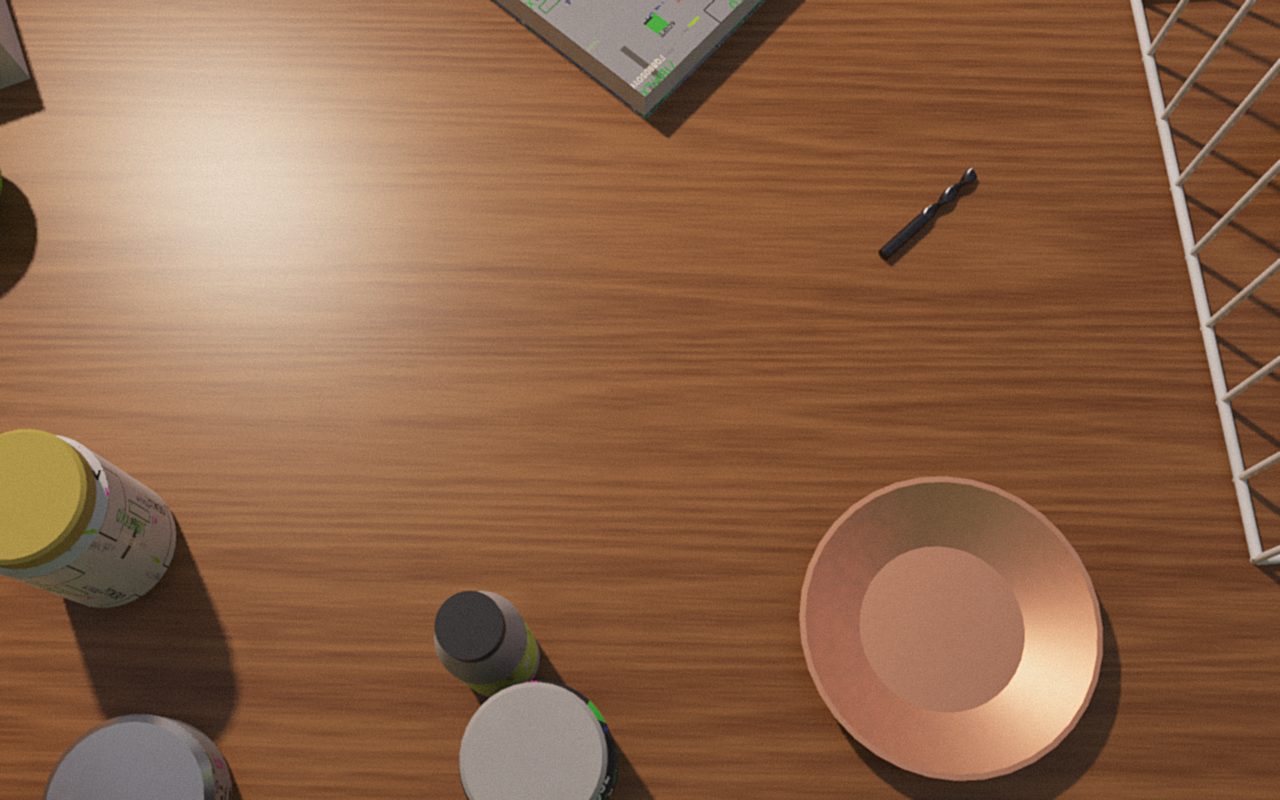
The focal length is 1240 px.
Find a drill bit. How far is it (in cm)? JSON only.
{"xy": [924, 217], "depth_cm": 73.2}
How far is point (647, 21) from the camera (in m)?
0.753
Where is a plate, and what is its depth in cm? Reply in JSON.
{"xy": [951, 628], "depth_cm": 66.0}
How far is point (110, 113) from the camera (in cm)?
76.4
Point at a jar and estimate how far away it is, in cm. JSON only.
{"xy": [78, 522], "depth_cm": 56.9}
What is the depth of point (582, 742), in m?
0.524
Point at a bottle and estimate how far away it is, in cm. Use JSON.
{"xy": [485, 641], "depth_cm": 54.0}
